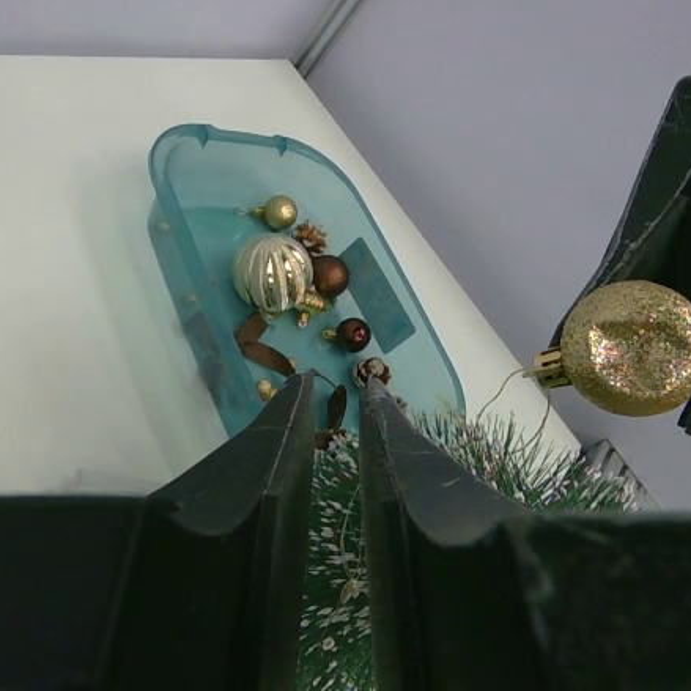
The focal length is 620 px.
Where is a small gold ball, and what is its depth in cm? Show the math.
Pixel: (633, 343)
Opposite edges: (612, 411), (659, 285)
Size in the image = sqrt((659 - 612)**2 + (411 - 285)**2) = 134 px
Physical size ~ 3.5 cm
Distance from the camera = focal length * physical size / size in the image = 620 * 3.5 / 134 = 16.2 cm
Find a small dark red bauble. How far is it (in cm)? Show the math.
Pixel: (329, 269)
Opposite edges: (330, 255), (330, 298)
Size in the image = 298 - 255 = 43 px
Physical size ~ 4.6 cm
Distance from the camera = focal length * physical size / size in the image = 620 * 4.6 / 43 = 66.3 cm
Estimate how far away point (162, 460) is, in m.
0.470
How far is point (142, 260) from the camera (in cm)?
56.2
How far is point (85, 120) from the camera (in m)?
0.614
